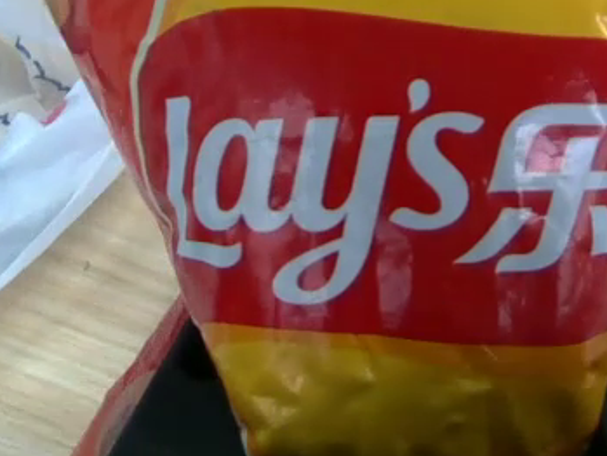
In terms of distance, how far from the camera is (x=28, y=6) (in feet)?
1.123

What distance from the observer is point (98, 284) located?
25.8 cm

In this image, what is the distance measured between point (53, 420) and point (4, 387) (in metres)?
0.022

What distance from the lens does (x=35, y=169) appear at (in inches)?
9.18

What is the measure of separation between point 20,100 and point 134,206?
100 millimetres

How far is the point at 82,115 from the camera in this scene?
0.830 ft

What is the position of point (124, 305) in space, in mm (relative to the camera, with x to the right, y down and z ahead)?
(-77, 34, 255)

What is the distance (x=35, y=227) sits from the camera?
22.0cm

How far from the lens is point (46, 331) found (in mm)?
236

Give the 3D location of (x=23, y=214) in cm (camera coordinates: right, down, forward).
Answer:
(-10.2, -0.5, 21.9)

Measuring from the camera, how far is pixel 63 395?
22.1 centimetres

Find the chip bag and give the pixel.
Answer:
(409, 176)

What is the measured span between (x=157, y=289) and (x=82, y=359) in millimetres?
46

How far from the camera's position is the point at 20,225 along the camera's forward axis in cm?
21.7

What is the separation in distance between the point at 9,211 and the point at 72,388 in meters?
0.070
